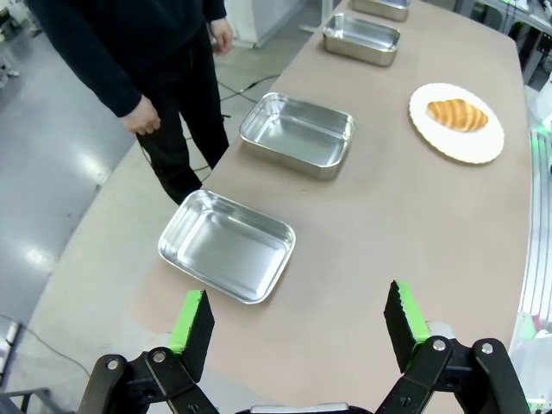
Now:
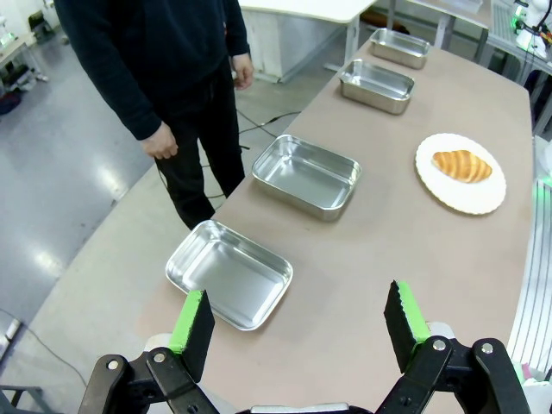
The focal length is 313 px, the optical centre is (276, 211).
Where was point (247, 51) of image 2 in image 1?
[224, 15]
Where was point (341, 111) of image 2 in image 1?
[326, 66]
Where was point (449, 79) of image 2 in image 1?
[434, 30]
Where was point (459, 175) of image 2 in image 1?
[455, 124]
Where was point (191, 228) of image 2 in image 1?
[179, 202]
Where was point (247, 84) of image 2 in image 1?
[226, 49]
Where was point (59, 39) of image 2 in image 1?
[28, 32]
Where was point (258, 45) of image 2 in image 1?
[230, 11]
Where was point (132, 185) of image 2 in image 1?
[114, 167]
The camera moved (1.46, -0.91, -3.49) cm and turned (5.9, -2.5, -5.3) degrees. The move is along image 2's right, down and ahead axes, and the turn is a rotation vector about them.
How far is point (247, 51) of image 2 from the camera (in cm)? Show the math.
In image 1: (224, 15)
Lens distortion: too large to triangulate
Estimated depth: about 91.5 cm
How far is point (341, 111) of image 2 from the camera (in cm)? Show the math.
In image 1: (326, 66)
Lens distortion: too large to triangulate
Estimated depth: about 72.8 cm
